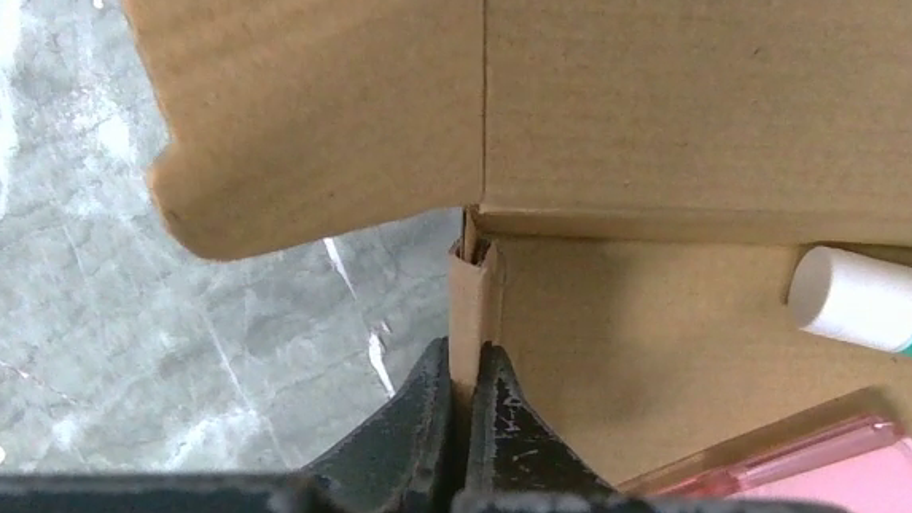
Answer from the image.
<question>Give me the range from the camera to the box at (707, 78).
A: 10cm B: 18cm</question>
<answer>A</answer>
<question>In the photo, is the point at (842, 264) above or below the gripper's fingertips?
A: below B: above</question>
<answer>B</answer>
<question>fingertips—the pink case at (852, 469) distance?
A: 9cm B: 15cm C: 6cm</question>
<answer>A</answer>
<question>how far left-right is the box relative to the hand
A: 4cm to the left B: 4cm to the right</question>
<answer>B</answer>
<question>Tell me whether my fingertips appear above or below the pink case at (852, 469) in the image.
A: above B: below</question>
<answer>A</answer>
